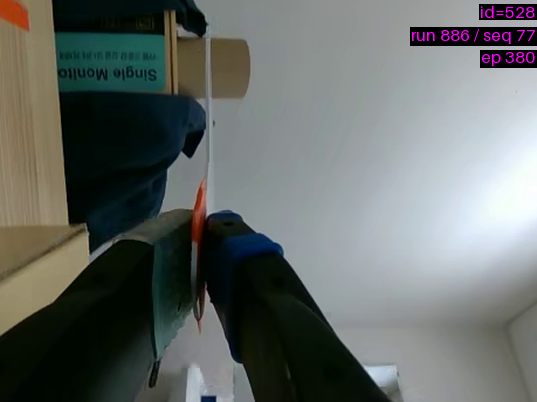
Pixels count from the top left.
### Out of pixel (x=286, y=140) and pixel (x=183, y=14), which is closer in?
pixel (x=183, y=14)

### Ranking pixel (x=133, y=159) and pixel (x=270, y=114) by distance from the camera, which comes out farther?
pixel (x=270, y=114)

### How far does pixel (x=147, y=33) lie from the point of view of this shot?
53.0 centimeters

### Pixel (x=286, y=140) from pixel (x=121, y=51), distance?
81.9 centimeters

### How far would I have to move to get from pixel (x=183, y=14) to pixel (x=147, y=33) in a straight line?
5.6 centimeters

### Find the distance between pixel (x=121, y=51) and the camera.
52.4 centimeters

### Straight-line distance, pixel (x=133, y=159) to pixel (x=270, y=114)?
73.8 centimeters

